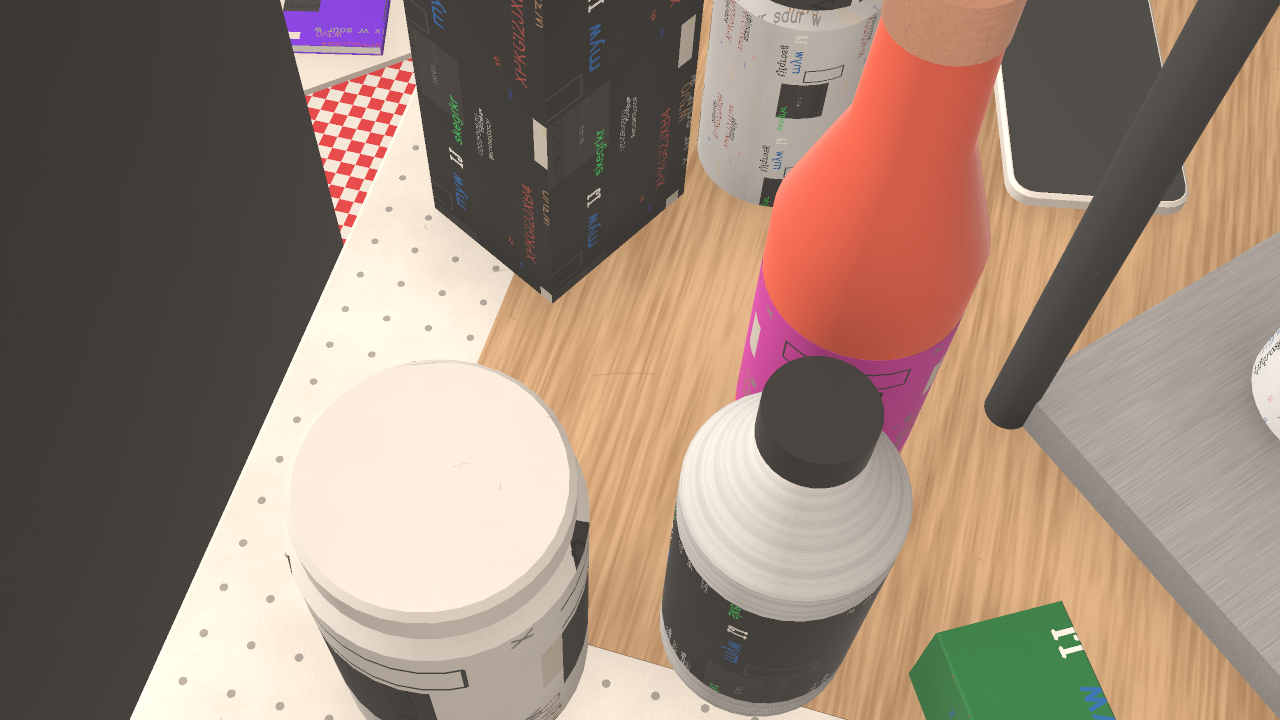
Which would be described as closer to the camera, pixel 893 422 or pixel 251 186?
pixel 893 422

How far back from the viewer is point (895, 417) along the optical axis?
1.306 ft

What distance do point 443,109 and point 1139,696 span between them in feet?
1.017

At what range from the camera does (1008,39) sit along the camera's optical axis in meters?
0.287

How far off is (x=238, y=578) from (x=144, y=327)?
0.434 metres

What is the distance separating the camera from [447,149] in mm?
484

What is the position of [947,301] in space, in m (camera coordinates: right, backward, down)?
(0.081, -0.346, -0.015)

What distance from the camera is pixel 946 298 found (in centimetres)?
34.5

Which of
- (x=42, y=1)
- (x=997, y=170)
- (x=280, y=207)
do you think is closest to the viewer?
(x=997, y=170)

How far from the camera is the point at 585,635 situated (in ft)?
1.331

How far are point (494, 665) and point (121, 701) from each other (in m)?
0.686

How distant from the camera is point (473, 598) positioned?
0.314 m

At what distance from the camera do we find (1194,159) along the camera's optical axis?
1.830 ft

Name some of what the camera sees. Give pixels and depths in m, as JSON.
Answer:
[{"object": "jar", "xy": [443, 544], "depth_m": 0.321}]

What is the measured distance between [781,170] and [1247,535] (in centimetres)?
21.1

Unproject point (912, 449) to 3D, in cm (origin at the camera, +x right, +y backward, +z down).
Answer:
(10.0, -48.0, 3.3)

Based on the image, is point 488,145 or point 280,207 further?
point 280,207

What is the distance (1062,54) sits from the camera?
0.575 meters
